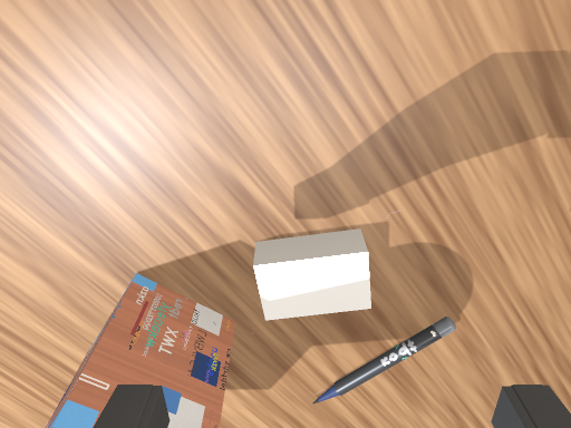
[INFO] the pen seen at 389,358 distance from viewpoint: 207 millimetres
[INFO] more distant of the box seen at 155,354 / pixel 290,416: Pixel 290,416
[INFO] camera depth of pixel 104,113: 154 millimetres
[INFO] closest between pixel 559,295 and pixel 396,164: Pixel 396,164
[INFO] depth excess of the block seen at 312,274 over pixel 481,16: 29 millimetres
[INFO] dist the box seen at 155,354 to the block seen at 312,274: 71 millimetres
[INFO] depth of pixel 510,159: 163 millimetres
